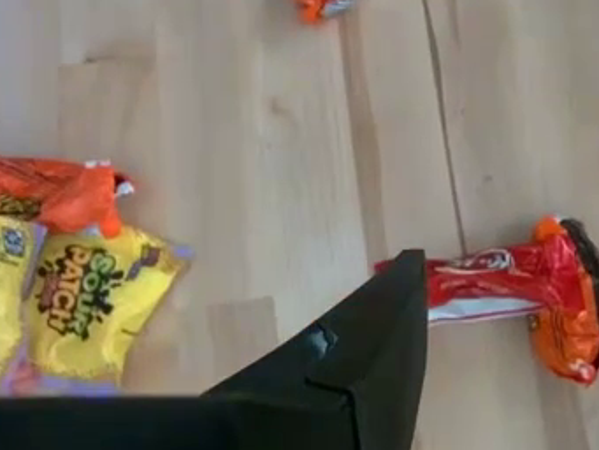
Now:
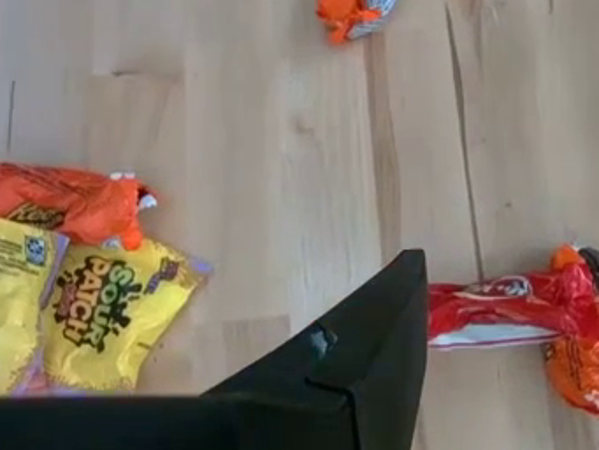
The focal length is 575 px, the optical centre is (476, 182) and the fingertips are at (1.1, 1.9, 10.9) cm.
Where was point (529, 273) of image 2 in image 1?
[511, 245]
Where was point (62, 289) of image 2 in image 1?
[43, 279]
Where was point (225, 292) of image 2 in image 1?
[207, 276]
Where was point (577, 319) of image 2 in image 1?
[559, 289]
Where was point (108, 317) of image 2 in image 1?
[91, 305]
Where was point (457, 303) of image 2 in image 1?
[439, 279]
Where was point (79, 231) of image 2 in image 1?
[57, 220]
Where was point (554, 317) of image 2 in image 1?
[536, 288]
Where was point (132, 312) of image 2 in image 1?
[115, 299]
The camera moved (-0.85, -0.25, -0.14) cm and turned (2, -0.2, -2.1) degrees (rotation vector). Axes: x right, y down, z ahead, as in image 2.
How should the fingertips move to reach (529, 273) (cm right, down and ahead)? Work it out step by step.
In image 1: (511, 245)
Lens distortion: small
Without the rotation = (511, 245) rotated by (-2, 0.2, 2.1) degrees = (510, 267)
Disparity in x = 510 - 529 = -19 px
Pixels from centre = 510 - 476 = 34 px
Depth = (focal length * move right - pixels from centre * move ahead) / disparity = (575 * (-0.85) - 34 * (-0.14)) / (-19) = (-488.75 - (-4.76)) / (-19) = -483.99 / (-19) = 25.5 cm
Right of the camera = (x - centre x) * depth / focal length = (529 - 476) * 25.5 / 575 = 2.4 cm
Down from the camera = (y - centre y) * depth / focal length = (273 - 182) * 25.5 / 575 = 4.0 cm
Offset = (right, down, depth) - fingertips = (2.4, 4.0, 25.5) - (1.1, 1.9, 10.9) = (1.3, 2.1, 14.6) cm
If I closed now, would that point be between the fingertips? no
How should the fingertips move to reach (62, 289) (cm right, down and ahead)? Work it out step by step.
In image 1: (43, 279)
Lens distortion: small
Without the rotation = (43, 279) rotated by (-2, 0.2, 2.1) degrees = (40, 283)
Disparity in x = 40 - 62 = -22 px
Pixels from centre = 40 - 476 = -436 px
Depth = (focal length * move right - pixels from centre * move ahead) / disparity = (575 * (-0.85) - (-436) * (-0.14)) / (-22) = (-488.75 - 61.04) / (-22) = -549.79 / (-22) = 25.0 cm
Right of the camera: about -18.2 cm
Down from the camera: about 4.7 cm
Offset = (right, down, depth) - fingertips = (-18.2, 4.7, 25.0) - (1.1, 1.9, 10.9) = (-19.3, 2.8, 14.1) cm
If I closed now, would that point be between the fingertips? no
